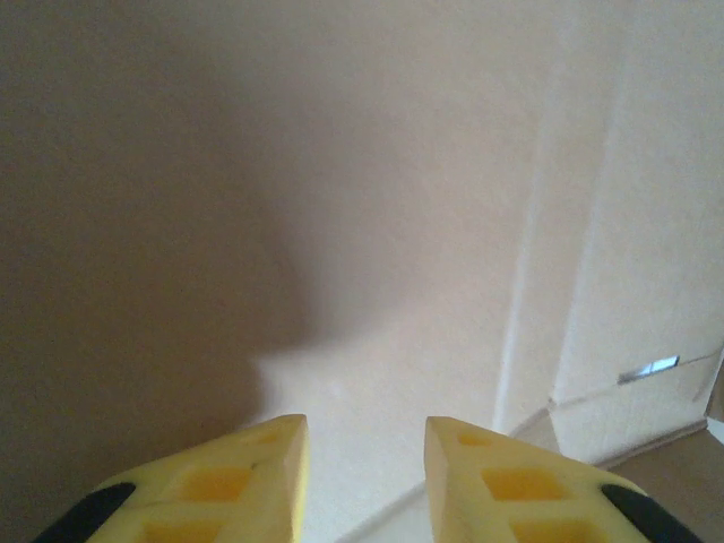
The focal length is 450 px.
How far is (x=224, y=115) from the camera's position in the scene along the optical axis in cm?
8.1

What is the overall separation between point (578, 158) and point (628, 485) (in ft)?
0.468

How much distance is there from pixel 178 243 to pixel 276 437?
0.040m

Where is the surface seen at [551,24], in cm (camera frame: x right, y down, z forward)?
(6.1, -7.9, 14.1)

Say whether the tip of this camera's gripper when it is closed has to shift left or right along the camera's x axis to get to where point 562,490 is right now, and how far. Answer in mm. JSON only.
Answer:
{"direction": "right", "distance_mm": 29}

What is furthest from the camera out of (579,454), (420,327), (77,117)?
(579,454)

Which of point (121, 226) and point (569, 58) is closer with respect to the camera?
point (121, 226)

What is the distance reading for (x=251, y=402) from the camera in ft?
0.335

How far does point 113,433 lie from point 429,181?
9.4 cm

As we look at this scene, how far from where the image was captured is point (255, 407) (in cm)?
10.3

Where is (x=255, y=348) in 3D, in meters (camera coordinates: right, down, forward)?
(-0.023, 0.017, 0.099)

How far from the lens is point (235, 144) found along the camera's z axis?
0.084 meters

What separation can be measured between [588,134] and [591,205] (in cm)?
3.3

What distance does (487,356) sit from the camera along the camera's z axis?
168 mm

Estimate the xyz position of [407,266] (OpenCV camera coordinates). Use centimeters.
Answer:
(1.3, -0.2, 12.5)

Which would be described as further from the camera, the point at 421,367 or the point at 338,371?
the point at 421,367

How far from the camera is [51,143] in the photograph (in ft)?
0.219

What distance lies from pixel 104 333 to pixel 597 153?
0.190 meters

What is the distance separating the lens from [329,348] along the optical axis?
114 millimetres

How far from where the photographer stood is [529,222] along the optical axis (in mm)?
163

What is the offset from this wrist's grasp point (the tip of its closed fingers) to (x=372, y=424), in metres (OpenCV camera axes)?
(0.002, 0.011, 0.039)

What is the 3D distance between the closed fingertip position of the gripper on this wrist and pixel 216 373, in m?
0.034

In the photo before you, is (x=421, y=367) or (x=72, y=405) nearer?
(x=72, y=405)

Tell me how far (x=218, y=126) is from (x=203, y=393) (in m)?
0.054

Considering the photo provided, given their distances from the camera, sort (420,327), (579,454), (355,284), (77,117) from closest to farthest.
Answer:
(77,117)
(355,284)
(420,327)
(579,454)

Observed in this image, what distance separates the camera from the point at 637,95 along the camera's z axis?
196mm

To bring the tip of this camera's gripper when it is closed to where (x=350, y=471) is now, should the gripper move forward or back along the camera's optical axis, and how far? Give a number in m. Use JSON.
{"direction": "forward", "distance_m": 0.038}
